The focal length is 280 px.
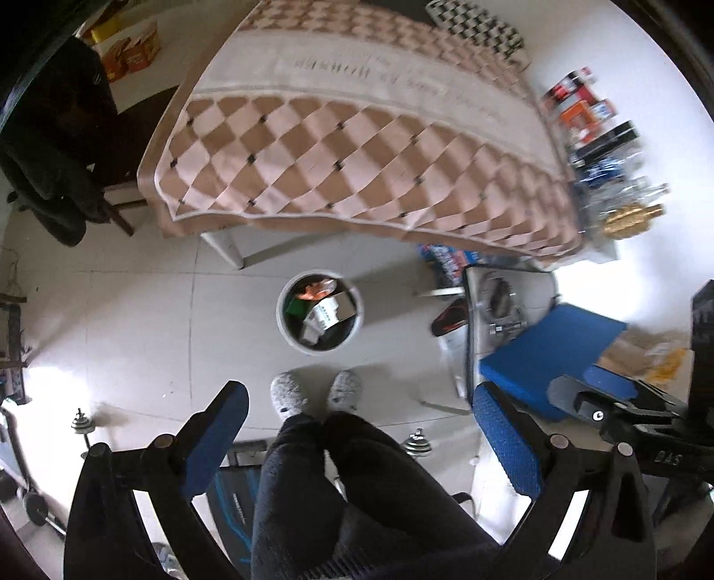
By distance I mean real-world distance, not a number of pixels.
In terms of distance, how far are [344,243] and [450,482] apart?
1237 millimetres

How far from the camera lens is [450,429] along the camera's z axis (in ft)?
3.647

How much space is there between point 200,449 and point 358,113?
45.5 cm

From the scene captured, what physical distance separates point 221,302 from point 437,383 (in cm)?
95.3

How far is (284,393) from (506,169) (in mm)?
922

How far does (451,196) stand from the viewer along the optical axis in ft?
1.242

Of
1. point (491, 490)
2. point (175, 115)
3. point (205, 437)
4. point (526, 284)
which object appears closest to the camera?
point (205, 437)

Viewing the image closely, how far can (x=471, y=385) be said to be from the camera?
70.8 centimetres

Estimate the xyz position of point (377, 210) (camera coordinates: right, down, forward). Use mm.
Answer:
(32, -142, 407)

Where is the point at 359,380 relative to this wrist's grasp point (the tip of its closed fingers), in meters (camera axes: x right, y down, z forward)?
(0.011, 0.261, 0.869)

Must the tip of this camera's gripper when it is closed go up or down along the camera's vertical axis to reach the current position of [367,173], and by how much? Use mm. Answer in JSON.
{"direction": "up", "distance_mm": 212}

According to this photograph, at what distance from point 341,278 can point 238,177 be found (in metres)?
0.511

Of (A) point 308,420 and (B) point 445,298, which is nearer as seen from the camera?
(A) point 308,420

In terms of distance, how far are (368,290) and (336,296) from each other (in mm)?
330

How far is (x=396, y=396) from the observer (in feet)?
3.493

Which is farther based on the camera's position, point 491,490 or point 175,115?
point 491,490

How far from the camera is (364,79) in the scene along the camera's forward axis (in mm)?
371

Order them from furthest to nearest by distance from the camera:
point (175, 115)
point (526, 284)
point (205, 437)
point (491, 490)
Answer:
point (491, 490) > point (526, 284) > point (175, 115) > point (205, 437)

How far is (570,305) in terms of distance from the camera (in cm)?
73.7

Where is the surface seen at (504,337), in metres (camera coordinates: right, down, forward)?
(0.435, 0.105, 0.716)

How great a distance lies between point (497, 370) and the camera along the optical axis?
61.8cm

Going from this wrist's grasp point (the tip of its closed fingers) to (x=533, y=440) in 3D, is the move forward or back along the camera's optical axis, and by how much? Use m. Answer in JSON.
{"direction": "back", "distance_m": 0.061}

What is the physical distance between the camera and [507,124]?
0.453 metres

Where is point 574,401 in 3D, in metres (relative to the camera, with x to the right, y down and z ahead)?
(0.119, 0.054, 0.106)

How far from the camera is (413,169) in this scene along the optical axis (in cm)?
36.5

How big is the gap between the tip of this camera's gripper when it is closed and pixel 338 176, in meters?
0.292

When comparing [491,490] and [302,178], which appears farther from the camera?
[491,490]
